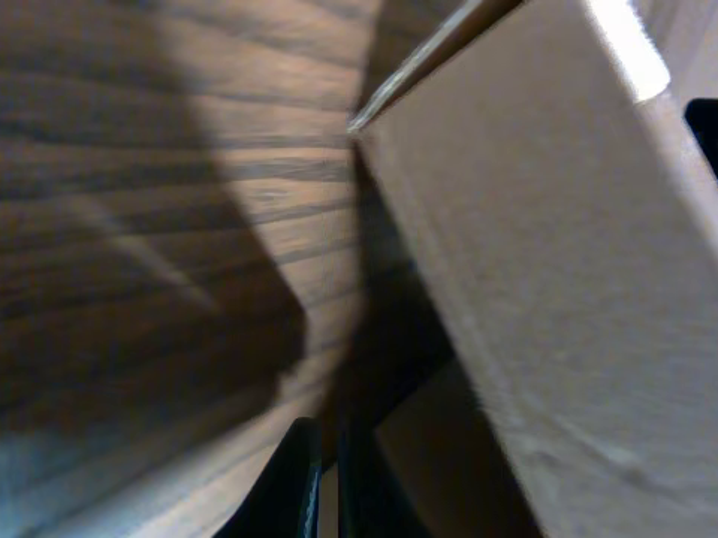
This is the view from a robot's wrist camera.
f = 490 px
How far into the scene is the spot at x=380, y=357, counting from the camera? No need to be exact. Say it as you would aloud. Fourteen centimetres.
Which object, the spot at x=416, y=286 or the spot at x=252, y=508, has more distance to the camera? The spot at x=416, y=286.
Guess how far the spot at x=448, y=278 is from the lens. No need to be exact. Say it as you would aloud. Seven centimetres.
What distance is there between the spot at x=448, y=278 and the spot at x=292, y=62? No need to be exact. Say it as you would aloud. Four centimetres.
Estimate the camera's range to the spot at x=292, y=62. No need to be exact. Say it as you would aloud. Seven centimetres.
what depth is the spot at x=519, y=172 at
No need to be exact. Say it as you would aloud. Six centimetres.
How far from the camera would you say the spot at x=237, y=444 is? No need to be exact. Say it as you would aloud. Ten centimetres.
